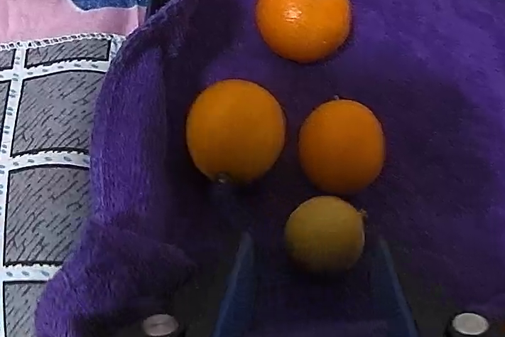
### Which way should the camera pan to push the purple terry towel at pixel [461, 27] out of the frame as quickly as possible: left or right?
left

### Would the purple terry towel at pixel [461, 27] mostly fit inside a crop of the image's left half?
no

